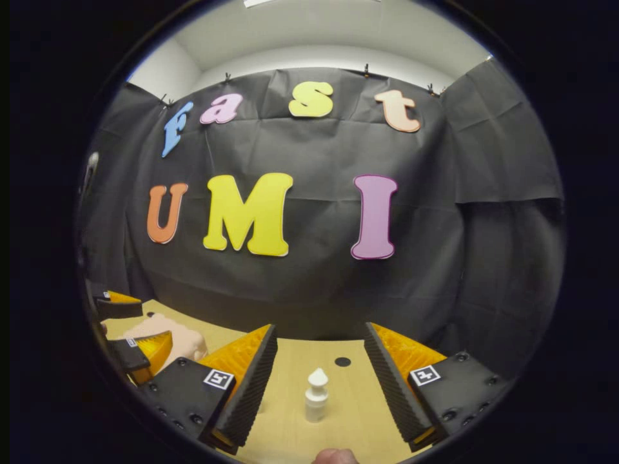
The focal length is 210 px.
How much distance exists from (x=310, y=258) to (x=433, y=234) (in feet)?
1.627

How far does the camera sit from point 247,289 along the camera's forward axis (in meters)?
0.767

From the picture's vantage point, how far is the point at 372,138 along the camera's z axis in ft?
2.409

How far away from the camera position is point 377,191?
723 millimetres

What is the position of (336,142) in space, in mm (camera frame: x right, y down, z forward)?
(98, -389, 742)

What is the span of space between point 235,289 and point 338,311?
0.413 metres

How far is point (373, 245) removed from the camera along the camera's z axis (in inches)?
28.51

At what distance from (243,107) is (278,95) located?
0.537 feet

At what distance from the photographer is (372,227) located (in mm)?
724

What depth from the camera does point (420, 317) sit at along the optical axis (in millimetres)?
738

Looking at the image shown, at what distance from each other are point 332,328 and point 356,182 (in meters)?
0.644

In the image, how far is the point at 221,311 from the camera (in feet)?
2.553

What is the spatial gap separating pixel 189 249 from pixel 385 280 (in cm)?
80.3

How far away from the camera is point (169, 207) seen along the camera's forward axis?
810 millimetres

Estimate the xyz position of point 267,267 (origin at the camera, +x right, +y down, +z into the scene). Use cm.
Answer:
(-15.6, 14.7, 76.3)

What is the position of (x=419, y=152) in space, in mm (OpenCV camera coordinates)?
(431, -374, 715)

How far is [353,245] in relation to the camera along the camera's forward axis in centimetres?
73.5

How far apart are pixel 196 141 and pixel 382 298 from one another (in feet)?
3.628
